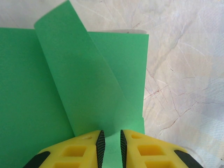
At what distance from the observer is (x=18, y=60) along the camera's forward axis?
0.057 meters

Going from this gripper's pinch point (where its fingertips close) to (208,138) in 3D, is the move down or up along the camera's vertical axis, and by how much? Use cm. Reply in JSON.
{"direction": "down", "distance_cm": 5.7}

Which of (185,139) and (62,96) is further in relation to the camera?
(185,139)

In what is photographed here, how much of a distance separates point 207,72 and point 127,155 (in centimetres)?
16.1

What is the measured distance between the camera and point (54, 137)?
0.074 meters

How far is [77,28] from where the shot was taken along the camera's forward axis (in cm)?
6.6

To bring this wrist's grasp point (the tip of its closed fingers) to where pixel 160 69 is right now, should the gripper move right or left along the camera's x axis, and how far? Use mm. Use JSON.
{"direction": "right", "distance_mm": 41}

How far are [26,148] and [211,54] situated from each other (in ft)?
0.645

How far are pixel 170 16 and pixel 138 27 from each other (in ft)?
0.114

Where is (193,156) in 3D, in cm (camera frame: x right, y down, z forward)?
(13.0, 11.1, 21.0)

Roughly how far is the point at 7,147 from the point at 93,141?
40 millimetres

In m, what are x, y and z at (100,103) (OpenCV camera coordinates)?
(-0.006, 0.012, 0.084)

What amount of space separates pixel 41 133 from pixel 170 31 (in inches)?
4.47

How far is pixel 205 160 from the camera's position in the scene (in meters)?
0.252

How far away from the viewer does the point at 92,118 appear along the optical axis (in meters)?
0.084

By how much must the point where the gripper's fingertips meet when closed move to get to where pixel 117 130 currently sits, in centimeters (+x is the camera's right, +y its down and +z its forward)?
(0.5, -0.2, 0.6)

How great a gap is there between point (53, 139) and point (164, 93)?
0.096 meters

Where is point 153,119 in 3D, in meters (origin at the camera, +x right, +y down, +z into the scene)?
(0.040, 0.032, 0.124)

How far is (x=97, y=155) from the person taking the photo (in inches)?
2.69

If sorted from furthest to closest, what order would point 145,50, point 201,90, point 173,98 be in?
1. point 201,90
2. point 173,98
3. point 145,50

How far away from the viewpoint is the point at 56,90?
0.227 feet

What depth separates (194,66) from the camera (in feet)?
0.473

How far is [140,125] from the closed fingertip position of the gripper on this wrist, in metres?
0.031

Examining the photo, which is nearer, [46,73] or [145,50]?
[46,73]

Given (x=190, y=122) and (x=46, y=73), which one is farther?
(x=190, y=122)

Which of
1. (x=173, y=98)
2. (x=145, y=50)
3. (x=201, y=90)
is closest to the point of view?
(x=145, y=50)

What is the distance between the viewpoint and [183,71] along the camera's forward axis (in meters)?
0.134
